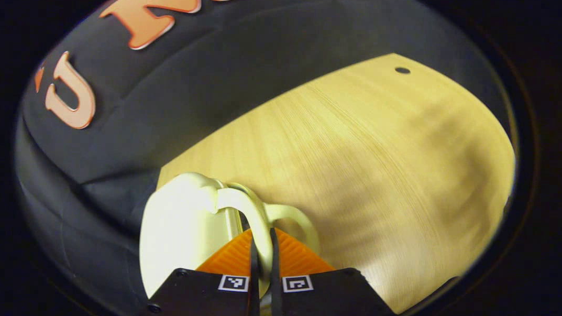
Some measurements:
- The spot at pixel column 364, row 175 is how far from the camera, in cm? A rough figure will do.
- 24 cm from the camera.
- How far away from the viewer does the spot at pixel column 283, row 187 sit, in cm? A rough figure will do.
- It's 31 cm away.
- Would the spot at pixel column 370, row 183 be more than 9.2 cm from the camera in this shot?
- yes
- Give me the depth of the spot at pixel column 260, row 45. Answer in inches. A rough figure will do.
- About 11 in from the camera.
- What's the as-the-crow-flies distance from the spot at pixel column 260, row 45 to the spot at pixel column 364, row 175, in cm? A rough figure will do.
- Around 36 cm, point to point.
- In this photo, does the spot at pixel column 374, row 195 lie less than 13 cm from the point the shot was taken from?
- no
